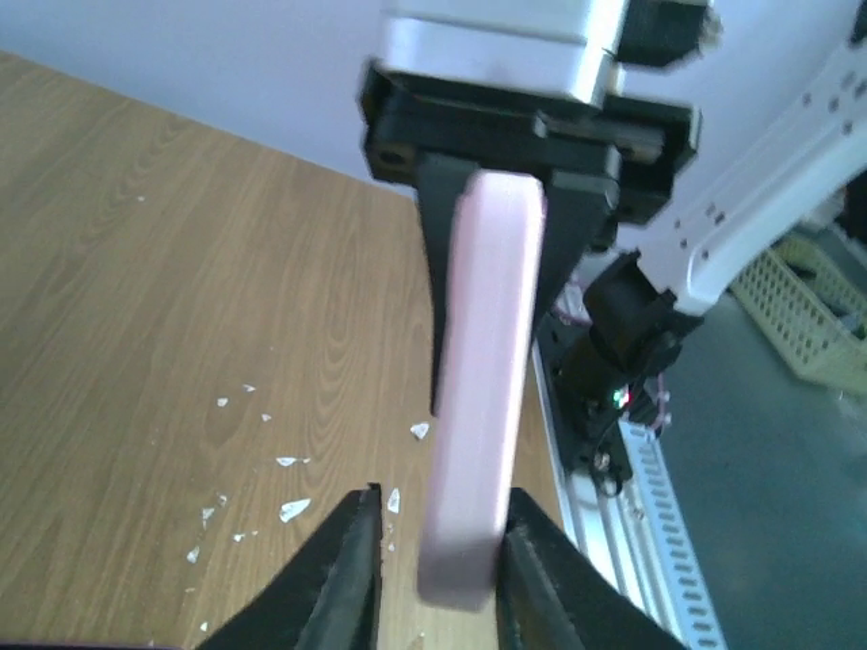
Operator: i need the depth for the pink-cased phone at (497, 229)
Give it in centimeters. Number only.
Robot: 8.1
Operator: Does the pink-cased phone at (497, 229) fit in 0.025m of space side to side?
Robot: Yes.
